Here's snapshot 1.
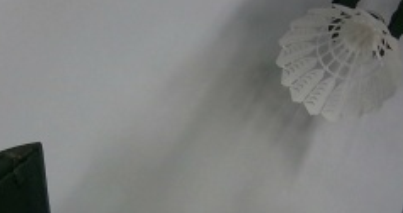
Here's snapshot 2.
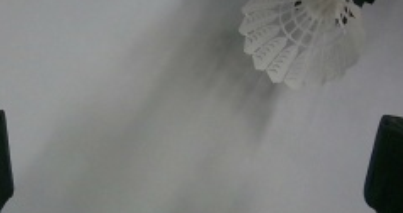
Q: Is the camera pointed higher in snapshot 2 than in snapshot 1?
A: no
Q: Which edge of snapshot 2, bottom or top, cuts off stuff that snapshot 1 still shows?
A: top
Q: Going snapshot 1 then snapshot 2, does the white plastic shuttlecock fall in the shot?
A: no
